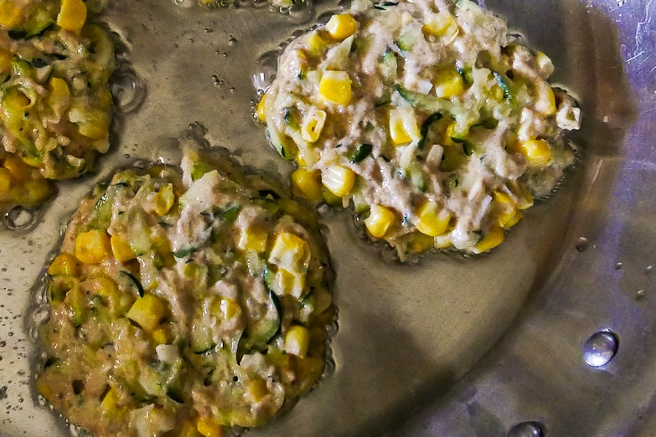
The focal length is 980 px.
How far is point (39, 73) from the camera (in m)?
0.28
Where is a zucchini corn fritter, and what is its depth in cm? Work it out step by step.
Position in the image: (420, 118)
Endpoints: (276, 76), (571, 161)
Apparent span = sqrt((571 - 276)^2 + (161 - 76)^2) = 307 px
True span: about 8.5 cm
Depth = focal length * true span / apparent span = 980 * 8.5 / 307 = 27.1 cm
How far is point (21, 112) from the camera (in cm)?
27.2
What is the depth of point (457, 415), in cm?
28.4
